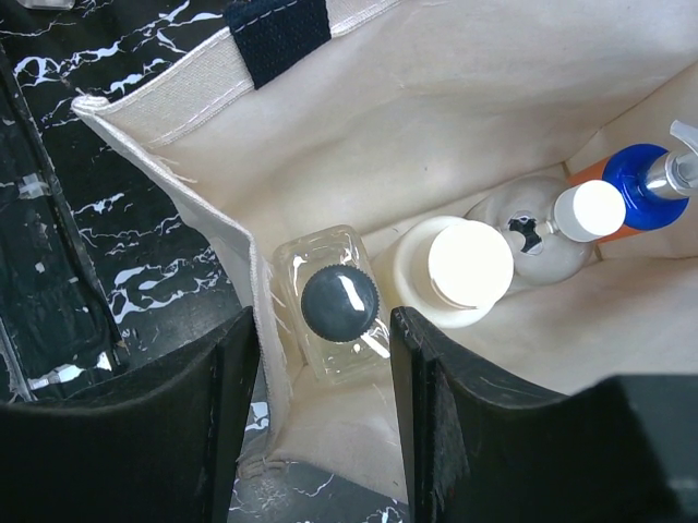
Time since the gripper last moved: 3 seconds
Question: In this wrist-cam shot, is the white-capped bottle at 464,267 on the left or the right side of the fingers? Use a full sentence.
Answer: To grasp the white-capped bottle at 464,267, the jaws have to slide right.

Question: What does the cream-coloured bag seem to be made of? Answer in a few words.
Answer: Fabric, probably canvas.

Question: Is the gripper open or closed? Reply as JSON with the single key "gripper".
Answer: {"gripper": "open"}

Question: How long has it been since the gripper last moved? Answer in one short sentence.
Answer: The gripper last moved 3 seconds ago.

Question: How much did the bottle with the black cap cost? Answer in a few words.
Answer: Can't tell from the photo.

